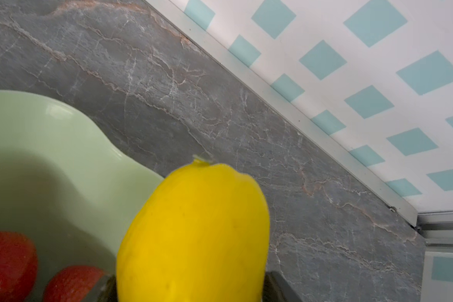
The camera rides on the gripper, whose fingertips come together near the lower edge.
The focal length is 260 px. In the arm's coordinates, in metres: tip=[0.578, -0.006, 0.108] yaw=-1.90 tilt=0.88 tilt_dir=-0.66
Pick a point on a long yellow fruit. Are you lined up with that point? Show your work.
Long yellow fruit: pixel (187, 243)
Going straight down, the gripper lands at: (188, 291)
Error right in the picture ≈ -0.011 m
Error up in the picture ≈ 0.015 m
Picture right, in the arm's axes = (cos(yaw), sin(yaw)) = (cos(-1.90), sin(-1.90)) = (-0.323, -0.946)
Picture up, in the arm's axes = (-sin(yaw), cos(yaw)) = (0.946, -0.323)
Move = error right * picture right + error up * picture up = -0.011 * (-0.323, -0.946) + 0.015 * (0.946, -0.323) = (0.018, 0.006) m
Goal = tip + move = (0.578, -0.006) + (0.018, 0.006) = (0.596, 0.000) m
Length of the move = sqrt(0.018^2 + 0.006^2) = 0.019 m
Lined up (within 0.02 m)? 0.019 < 0.02, so yes
